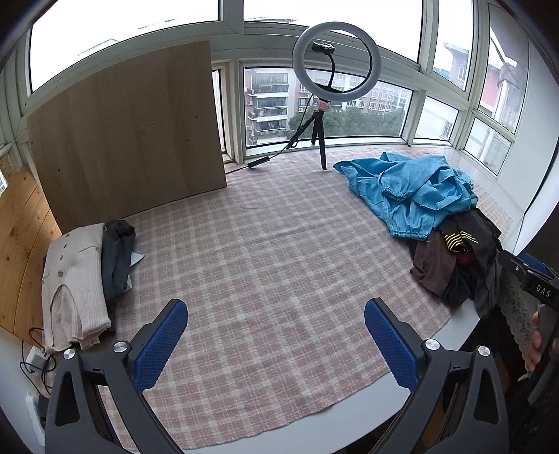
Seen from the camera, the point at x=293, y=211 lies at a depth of 49 cm.
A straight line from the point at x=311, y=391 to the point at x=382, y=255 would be 30 cm long.
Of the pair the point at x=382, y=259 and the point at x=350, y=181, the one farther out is the point at x=350, y=181.
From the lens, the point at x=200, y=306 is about 33 cm away.
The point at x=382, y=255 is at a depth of 41 cm.
